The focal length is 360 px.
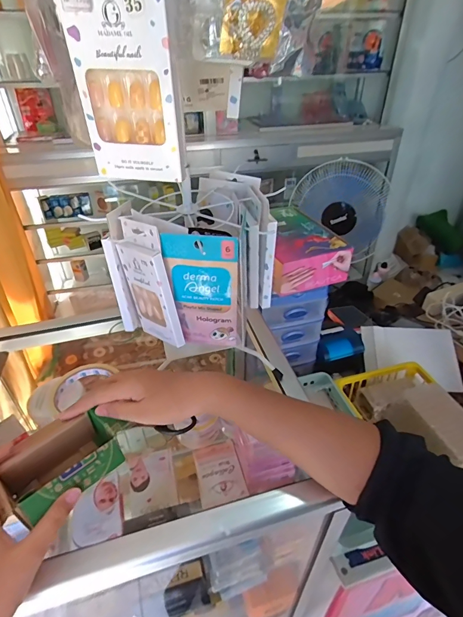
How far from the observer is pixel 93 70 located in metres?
0.248

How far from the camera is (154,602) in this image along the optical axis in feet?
3.696

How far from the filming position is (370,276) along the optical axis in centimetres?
219.4

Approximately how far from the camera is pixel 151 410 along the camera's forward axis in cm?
37.9

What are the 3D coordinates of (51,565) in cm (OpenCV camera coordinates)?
(-17.4, 24.8, 35.0)

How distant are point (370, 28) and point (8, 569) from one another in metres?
2.468

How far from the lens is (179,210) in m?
0.414

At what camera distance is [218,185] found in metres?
0.458

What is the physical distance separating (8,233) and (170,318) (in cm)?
140.3

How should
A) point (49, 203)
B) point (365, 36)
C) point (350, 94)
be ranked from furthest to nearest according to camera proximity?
point (350, 94) → point (365, 36) → point (49, 203)

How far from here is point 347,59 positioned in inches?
83.73

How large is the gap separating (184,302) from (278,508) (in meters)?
0.241

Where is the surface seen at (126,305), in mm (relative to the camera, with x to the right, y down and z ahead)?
(-125, -4, 431)

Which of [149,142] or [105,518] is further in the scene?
[105,518]

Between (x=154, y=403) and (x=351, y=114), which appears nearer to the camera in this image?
(x=154, y=403)

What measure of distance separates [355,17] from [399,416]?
2147mm

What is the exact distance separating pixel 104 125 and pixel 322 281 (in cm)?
45.1

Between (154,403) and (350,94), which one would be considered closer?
(154,403)

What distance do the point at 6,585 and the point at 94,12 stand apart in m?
0.414

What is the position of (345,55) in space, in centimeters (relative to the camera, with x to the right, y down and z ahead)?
(67.0, -149.3, 214.7)

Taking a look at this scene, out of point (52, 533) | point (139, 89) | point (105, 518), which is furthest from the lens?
point (105, 518)

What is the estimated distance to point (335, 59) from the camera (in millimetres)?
2257

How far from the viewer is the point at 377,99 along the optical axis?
6.546 ft
